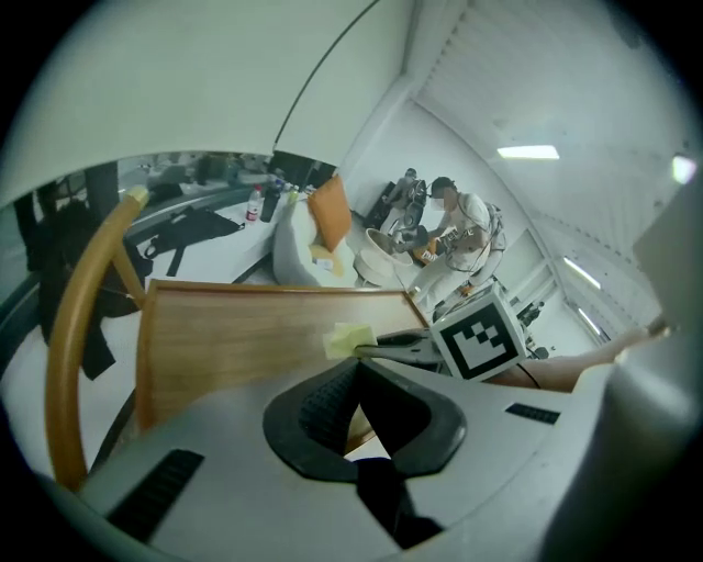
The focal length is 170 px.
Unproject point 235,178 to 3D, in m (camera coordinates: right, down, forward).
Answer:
(-0.913, -0.776, 0.998)

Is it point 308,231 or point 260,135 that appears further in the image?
point 308,231

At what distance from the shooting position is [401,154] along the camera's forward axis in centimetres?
265.3

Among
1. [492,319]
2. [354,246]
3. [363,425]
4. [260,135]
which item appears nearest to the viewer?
[492,319]

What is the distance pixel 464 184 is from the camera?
9.298ft

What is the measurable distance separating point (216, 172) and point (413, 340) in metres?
1.612

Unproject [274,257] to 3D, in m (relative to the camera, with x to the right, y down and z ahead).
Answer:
(-0.519, -0.140, 1.005)

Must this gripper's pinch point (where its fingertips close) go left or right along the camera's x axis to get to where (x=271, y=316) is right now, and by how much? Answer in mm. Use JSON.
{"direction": "left", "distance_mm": 149}

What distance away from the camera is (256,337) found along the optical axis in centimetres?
22.7

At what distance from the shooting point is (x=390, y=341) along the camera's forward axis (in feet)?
0.743

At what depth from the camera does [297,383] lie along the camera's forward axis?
0.230 ft

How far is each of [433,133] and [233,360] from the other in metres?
3.979

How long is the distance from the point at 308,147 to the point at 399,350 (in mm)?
1507

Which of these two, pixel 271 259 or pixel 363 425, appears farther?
pixel 271 259

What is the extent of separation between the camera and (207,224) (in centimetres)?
57.5

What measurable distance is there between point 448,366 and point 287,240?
3.049 ft

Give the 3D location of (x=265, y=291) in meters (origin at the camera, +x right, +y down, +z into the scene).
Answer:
(-0.160, 0.022, 0.276)

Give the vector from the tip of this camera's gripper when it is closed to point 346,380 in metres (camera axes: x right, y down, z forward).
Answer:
(-0.013, 0.006, -0.022)

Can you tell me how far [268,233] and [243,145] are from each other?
526 mm

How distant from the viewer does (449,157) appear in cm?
257.9

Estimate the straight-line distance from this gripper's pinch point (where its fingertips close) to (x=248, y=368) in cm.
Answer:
19.1

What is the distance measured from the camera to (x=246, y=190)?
3.200 ft

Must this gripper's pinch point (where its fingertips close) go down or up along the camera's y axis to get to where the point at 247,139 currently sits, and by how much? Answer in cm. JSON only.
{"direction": "up", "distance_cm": 69.4}

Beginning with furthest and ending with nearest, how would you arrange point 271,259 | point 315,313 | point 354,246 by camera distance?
point 354,246, point 271,259, point 315,313

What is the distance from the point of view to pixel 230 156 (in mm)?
914

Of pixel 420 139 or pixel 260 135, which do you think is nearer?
pixel 260 135

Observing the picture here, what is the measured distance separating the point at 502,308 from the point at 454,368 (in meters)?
0.064
